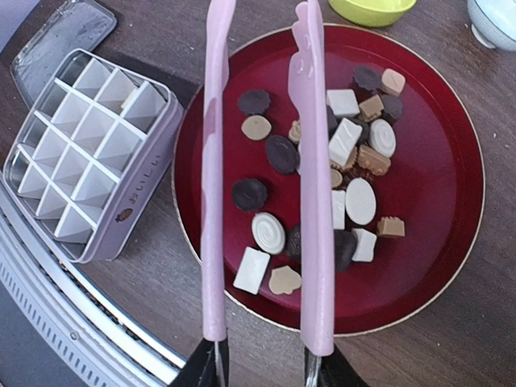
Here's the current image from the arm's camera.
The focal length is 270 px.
The silver divided tray located at (89, 214) would end up on which side, left or right, if the picture were turned through 360°?
[1] left
[2] right
=> [1] left
If the left half of the photo were blacked out, could you still see the part of the red plate located at (432, 185)?
[1] yes
[2] no
=> [1] yes
